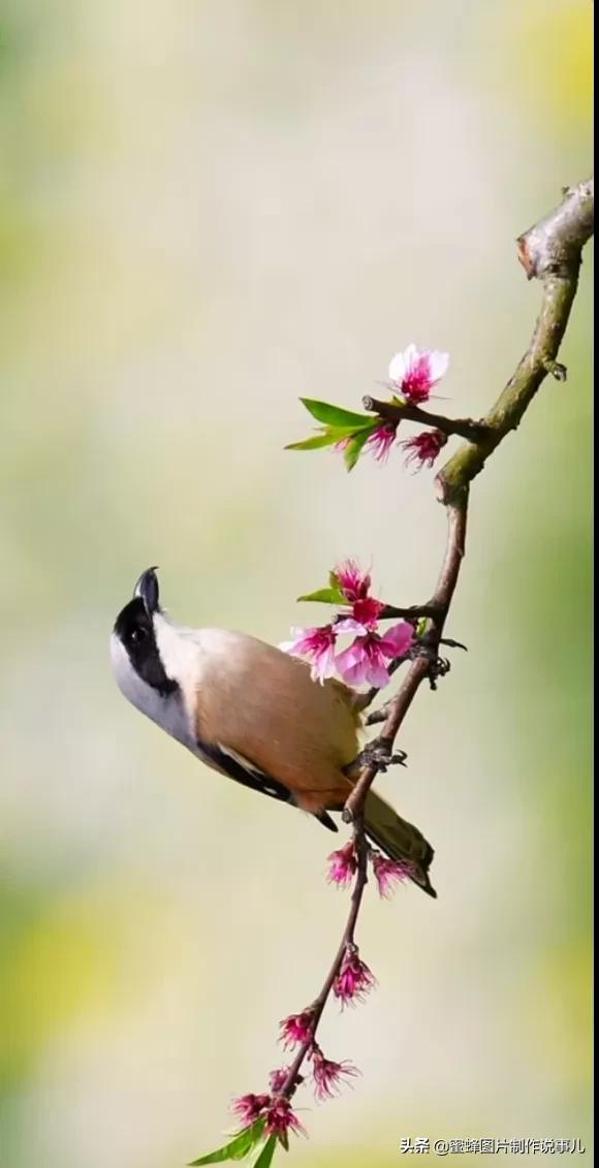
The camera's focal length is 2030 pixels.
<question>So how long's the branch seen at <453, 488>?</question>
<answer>approx. 38.9 cm</answer>
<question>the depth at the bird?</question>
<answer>approx. 78.7 cm</answer>
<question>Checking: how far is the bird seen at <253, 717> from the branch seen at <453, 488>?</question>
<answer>approx. 11.7 cm</answer>
